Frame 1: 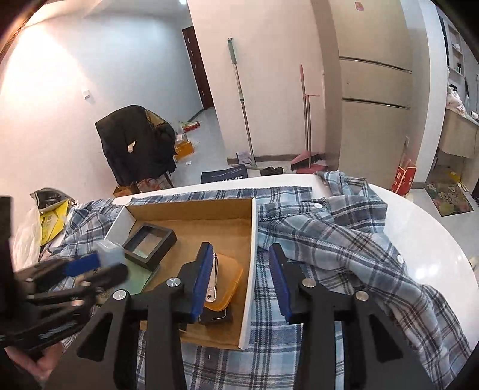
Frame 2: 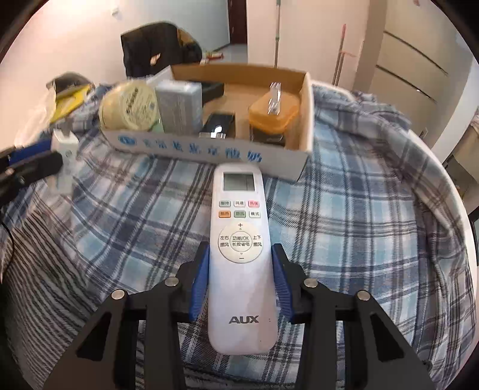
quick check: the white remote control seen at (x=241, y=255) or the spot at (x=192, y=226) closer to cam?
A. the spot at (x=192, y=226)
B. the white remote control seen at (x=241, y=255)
B
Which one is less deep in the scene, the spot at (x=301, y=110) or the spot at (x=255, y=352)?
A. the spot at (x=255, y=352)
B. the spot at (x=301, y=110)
A
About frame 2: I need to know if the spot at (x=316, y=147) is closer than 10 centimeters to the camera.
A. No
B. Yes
A
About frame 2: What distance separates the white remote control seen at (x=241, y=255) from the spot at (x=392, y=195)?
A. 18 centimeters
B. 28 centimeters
A
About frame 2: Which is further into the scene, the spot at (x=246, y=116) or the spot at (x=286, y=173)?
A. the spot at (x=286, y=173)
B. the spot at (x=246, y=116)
B
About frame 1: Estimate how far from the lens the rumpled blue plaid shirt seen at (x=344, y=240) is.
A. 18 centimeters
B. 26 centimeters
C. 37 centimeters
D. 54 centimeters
A
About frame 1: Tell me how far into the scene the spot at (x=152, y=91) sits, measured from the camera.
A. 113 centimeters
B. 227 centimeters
B
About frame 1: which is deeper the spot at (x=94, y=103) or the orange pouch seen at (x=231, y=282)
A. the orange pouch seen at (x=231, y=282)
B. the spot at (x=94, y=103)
B
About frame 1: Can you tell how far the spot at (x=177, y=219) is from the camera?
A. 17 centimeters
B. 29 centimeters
B
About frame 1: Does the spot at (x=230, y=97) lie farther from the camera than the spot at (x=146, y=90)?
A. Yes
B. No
B
